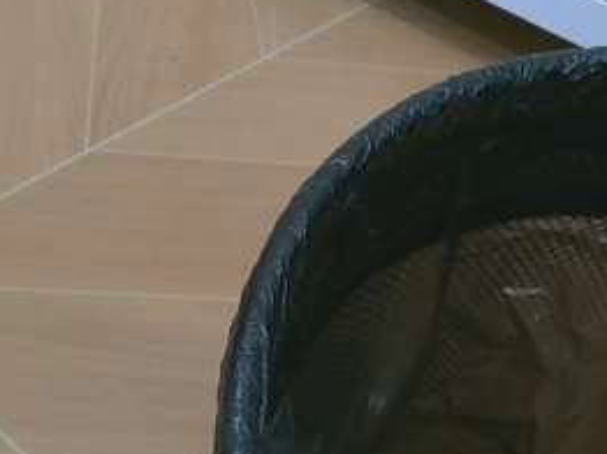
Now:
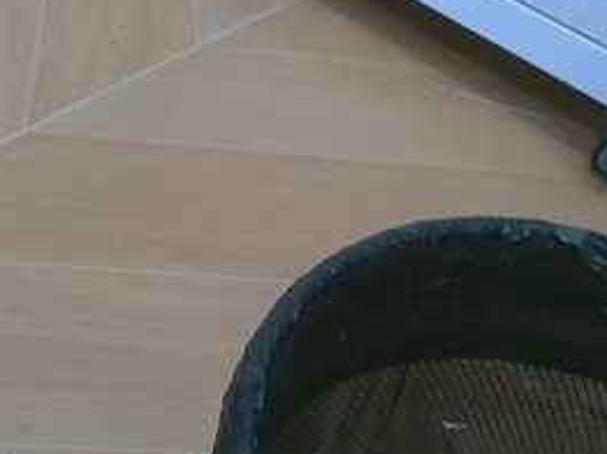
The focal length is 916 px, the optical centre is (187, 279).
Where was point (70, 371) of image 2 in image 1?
[156, 411]
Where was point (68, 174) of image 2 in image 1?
[136, 196]
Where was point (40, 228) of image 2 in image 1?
[111, 254]
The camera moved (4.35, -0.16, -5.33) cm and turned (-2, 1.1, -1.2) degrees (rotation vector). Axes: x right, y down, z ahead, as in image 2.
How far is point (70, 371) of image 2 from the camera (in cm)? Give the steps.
In image 1: (156, 411)
Lens distortion: small
With the camera's turn undone = (156, 411) rotated by (2, -1.1, 1.2) degrees = (136, 378)
Parallax in x = 136 - 70 = 66 px
Pixels from centre = 136 - 187 = -51 px
Depth = (focal length * move right - pixels from centre * move ahead) / parallax = (916 * 4.35 - (-51) * (-5.33)) / 66 = (3984.6 - 271.83) / 66 = 3712.77 / 66 = 56.3 cm
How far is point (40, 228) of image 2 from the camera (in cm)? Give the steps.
In image 1: (111, 254)
Lens distortion: small
With the camera's turn undone = (111, 254) rotated by (2, -1.1, 1.2) degrees = (94, 220)
Parallax in x = 94 - 40 = 54 px
Pixels from centre = 94 - 187 = -93 px
Depth = (focal length * move right - pixels from centre * move ahead) / parallax = (916 * 4.35 - (-93) * (-5.33)) / 54 = (3984.6 - 495.69) / 54 = 3488.91 / 54 = 64.6 cm
